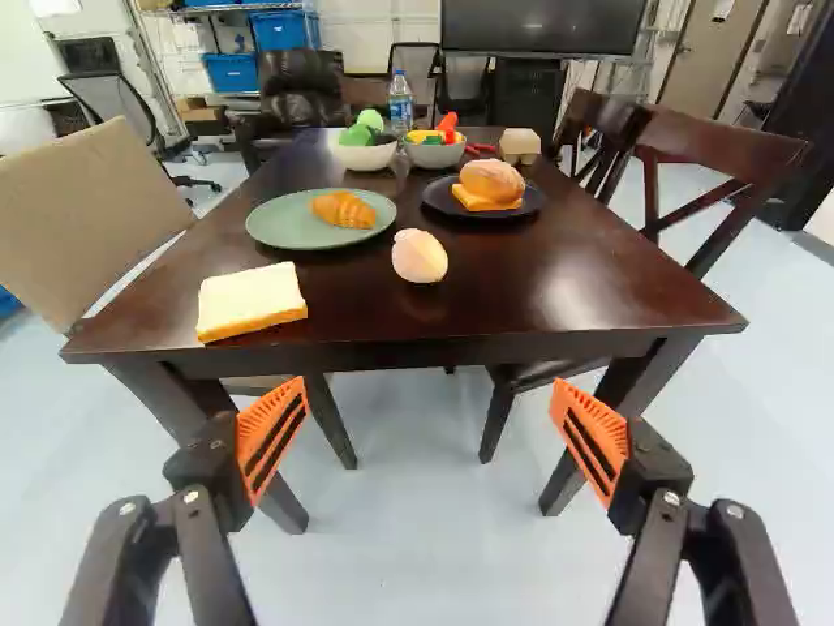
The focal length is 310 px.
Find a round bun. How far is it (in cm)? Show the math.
Position in the image: (490, 179)
Endpoints: (461, 168), (523, 190)
Size in pixels = sqrt((523 - 461)^2 + (190 - 168)^2) = 66 px
True size: about 12.5 cm
Distance from the camera = focal length * true size / size in pixels = 310 * 12.5 / 66 = 58.7 cm
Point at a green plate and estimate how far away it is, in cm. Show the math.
Position in the image: (284, 222)
Endpoints: (245, 226), (394, 212)
Size in pixels = sqrt((394 - 245)^2 + (226 - 212)^2) = 150 px
True size: about 24.6 cm
Distance from the camera = focal length * true size / size in pixels = 310 * 24.6 / 150 = 50.8 cm
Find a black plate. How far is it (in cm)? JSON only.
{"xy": [438, 196], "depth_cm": 63.2}
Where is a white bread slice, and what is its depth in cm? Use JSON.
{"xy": [248, 300], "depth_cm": 35.5}
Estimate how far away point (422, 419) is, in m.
1.039
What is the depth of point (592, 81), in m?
3.396
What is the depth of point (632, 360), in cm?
46.1
